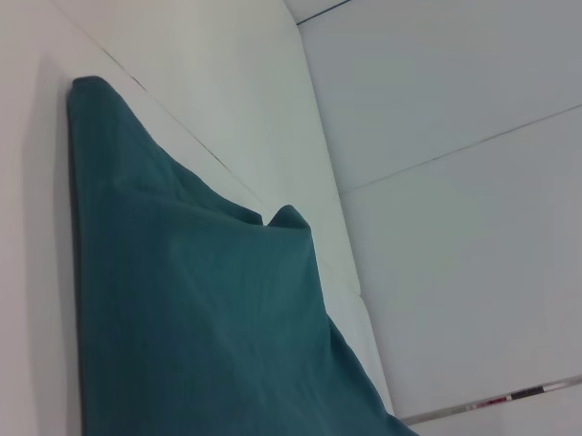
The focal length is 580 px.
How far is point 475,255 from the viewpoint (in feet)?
2.792

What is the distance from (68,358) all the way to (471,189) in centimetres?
74.1

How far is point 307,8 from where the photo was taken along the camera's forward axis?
1.095m

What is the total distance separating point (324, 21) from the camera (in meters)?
1.106

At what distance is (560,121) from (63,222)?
78.0cm

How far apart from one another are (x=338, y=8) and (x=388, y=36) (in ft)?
0.414

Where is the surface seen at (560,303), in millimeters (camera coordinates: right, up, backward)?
(358, -114, -785)

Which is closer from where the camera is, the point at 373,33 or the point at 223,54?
the point at 223,54

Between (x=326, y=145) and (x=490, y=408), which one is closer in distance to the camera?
(x=490, y=408)

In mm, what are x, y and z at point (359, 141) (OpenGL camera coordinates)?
(117, 132, -1002)

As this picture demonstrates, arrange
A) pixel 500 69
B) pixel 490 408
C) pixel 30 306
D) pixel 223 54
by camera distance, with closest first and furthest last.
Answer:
pixel 30 306 < pixel 223 54 < pixel 490 408 < pixel 500 69

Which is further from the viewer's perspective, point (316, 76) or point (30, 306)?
point (316, 76)

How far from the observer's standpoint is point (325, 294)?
687mm

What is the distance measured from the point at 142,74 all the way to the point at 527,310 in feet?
2.021

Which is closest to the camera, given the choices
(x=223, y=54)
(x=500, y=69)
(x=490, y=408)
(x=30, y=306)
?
(x=30, y=306)

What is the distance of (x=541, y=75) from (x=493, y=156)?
14.4 centimetres

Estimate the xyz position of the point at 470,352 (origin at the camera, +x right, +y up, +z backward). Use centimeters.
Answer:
(24.8, -18.6, -81.2)

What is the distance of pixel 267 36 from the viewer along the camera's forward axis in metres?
0.858

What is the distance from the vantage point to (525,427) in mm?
757

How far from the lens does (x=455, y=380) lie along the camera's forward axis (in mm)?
808

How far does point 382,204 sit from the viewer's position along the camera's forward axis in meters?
0.944

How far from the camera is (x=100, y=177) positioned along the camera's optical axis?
301 mm

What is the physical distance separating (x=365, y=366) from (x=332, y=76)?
55.1cm
